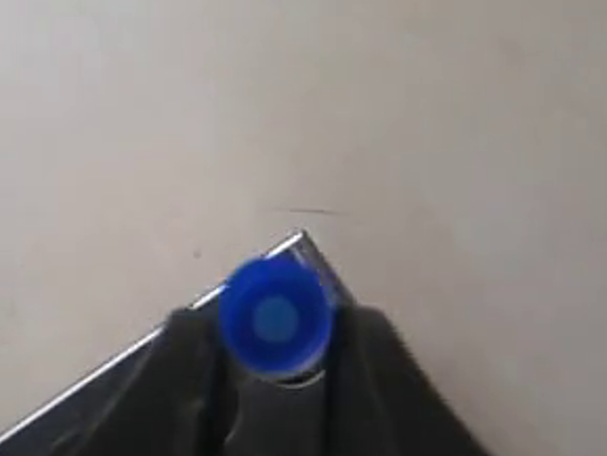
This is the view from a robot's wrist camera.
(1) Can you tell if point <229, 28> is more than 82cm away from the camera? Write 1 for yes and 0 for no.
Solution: 0
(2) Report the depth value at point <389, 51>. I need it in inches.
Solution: 13.5in
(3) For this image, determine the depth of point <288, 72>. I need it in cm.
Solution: 34.3cm
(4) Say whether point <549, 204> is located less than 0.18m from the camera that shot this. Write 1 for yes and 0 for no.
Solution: 0
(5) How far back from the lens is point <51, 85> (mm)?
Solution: 347mm
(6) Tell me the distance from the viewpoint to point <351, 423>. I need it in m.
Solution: 0.097m
